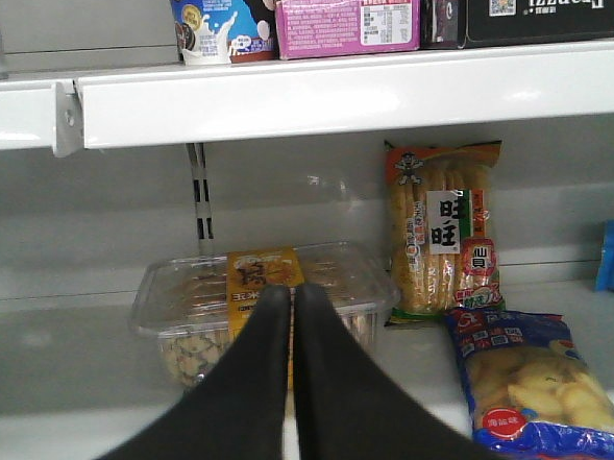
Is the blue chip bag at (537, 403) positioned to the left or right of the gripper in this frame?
In the photo, the blue chip bag at (537, 403) is found to the right of the gripper.
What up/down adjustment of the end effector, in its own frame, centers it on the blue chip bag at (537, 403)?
For the arm to point straight at the blue chip bag at (537, 403), its up/down shift in the gripper's own frame is 8.5 inches down.
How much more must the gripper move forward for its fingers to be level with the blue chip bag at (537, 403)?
Along where the gripper points, the separation between its tips and the blue chip bag at (537, 403) is 8.2 inches.
